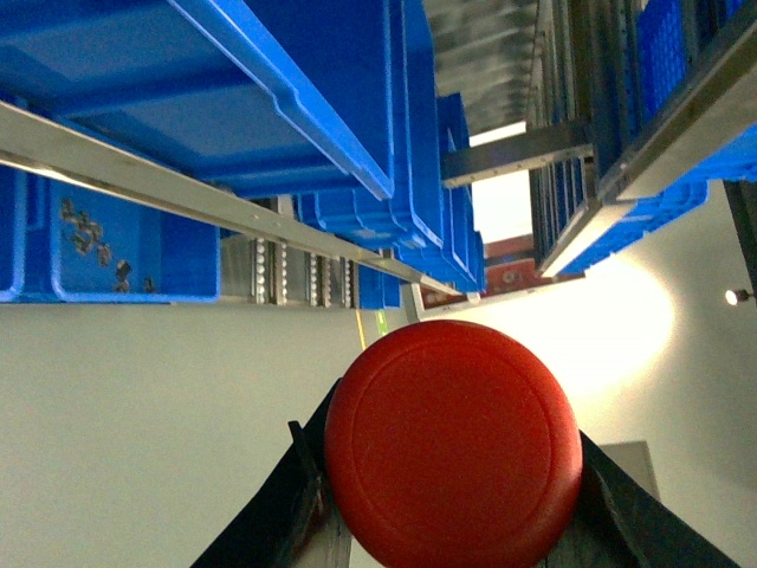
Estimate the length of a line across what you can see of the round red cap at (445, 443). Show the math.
True span ≈ 4.1 cm
Edges: (324, 443), (581, 443)
Span in the image = 581 - 324 = 257 px
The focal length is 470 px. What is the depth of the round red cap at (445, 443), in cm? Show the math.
Depth = focal length · true span / span in the image = 470 · 4.1 / 257 = 7.5 cm
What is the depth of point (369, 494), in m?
0.069
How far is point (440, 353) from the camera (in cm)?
7.5
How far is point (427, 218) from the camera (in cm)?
89.8
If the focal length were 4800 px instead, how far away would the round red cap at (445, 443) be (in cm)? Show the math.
Depth = focal length · true span / span in the image = 4800 · 4.1 / 257 = 76.6 cm
